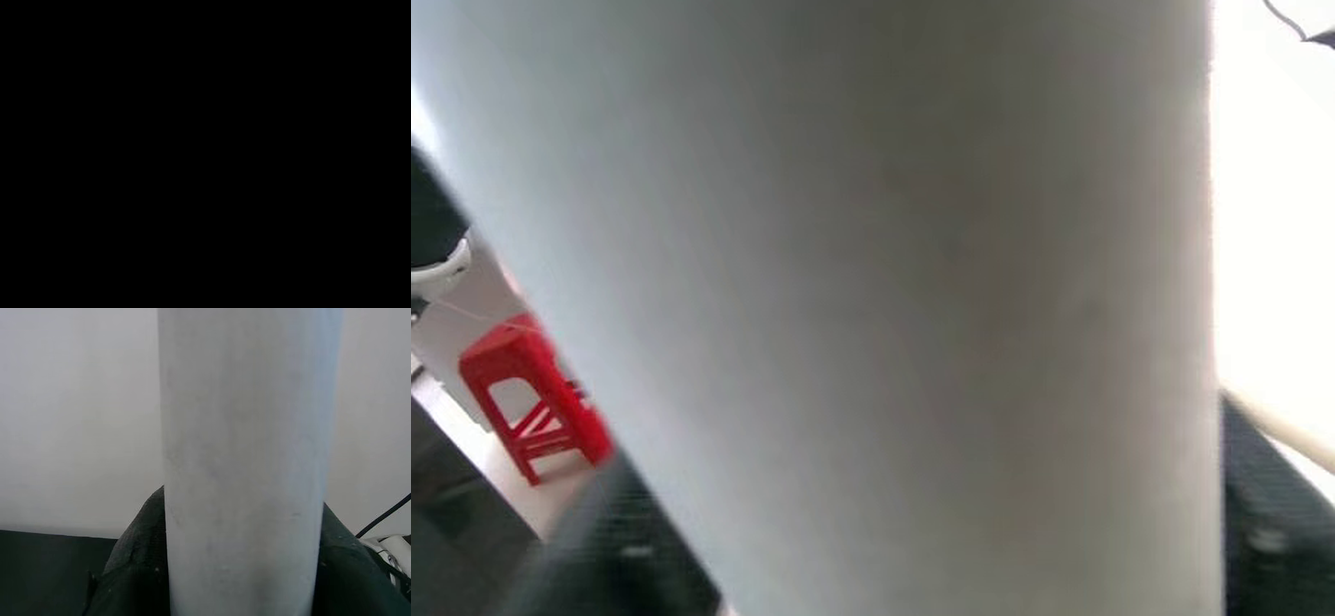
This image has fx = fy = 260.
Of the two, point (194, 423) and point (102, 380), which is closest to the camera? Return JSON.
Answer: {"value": "point (194, 423)"}
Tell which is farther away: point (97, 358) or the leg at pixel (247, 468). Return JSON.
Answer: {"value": "point (97, 358)"}
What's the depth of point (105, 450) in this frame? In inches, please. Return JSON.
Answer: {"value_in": 18.2}
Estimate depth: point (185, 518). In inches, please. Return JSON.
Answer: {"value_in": 2.3}
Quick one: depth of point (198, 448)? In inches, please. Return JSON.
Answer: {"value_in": 2.4}
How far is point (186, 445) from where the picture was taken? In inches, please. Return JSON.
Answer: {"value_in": 2.4}
